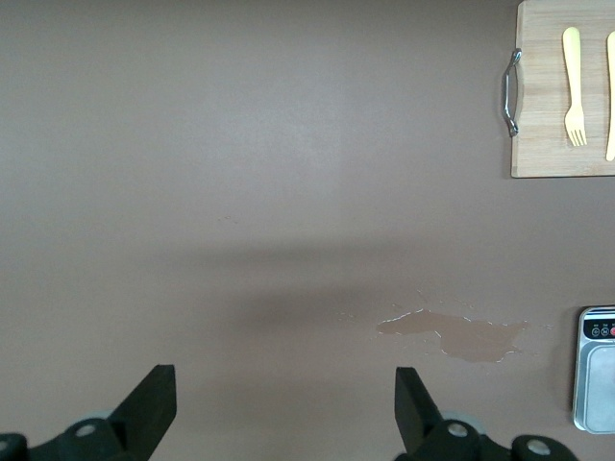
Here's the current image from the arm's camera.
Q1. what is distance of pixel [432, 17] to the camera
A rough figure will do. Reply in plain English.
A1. 20 inches from the camera.

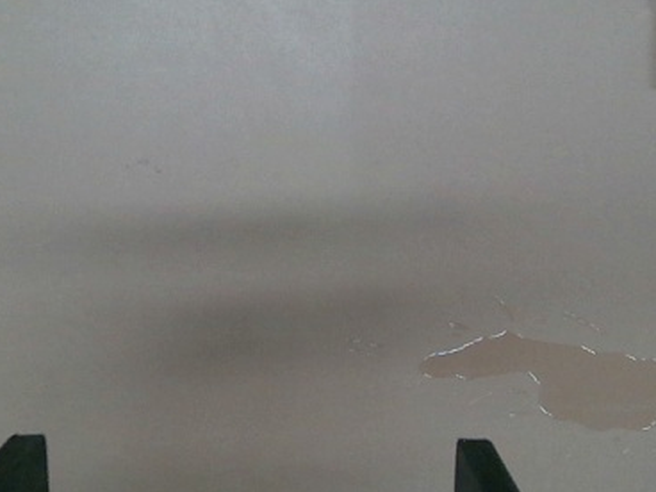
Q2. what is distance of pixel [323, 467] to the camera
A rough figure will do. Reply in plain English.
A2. 24 inches from the camera.

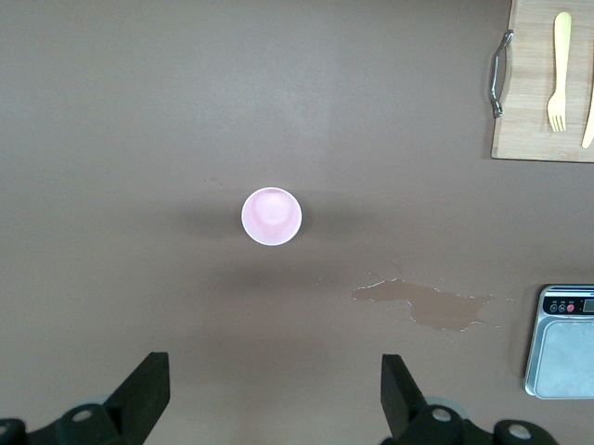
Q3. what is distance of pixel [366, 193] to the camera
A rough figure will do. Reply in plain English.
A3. 22 inches from the camera.

